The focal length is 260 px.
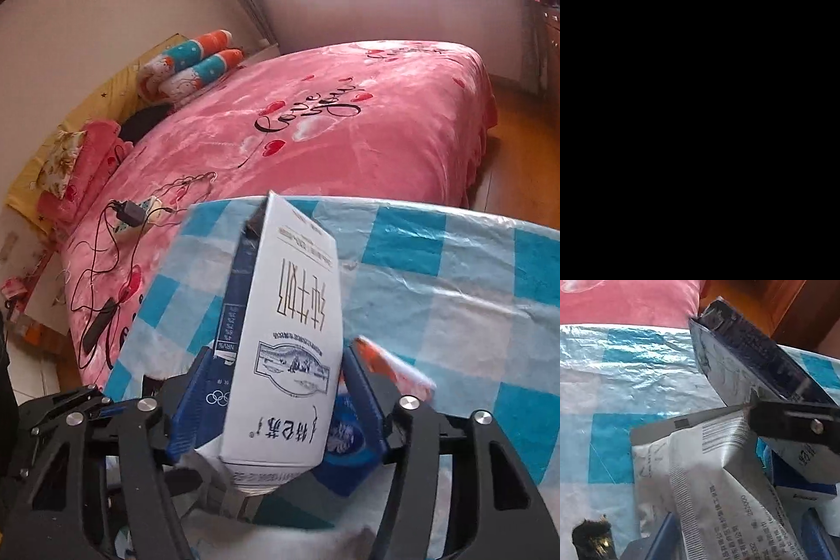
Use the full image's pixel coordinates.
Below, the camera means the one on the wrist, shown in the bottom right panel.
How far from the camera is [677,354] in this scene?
24.7cm

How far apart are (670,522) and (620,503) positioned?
0.057 m

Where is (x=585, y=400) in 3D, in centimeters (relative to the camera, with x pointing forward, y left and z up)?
(19.0, 8.8, 1.7)

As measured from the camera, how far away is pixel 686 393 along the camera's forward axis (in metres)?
0.220

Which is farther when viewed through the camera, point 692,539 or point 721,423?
point 721,423

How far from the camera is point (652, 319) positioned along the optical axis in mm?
425

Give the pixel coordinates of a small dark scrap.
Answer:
[591, 538]

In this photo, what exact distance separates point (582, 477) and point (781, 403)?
4.99 inches

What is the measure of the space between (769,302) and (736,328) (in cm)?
166.7

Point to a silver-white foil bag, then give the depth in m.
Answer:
(726,538), 0.101 m

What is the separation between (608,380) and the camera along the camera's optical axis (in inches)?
8.13

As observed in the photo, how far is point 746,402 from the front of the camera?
0.506 ft

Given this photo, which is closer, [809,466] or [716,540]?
[716,540]

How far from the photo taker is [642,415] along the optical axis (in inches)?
7.67

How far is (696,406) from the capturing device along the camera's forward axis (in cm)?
21.4

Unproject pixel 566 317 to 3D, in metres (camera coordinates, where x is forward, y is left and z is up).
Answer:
(0.376, 0.228, 0.174)

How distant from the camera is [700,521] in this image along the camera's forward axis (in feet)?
0.359

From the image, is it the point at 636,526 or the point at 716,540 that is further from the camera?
the point at 636,526

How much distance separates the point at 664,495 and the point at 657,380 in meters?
0.118
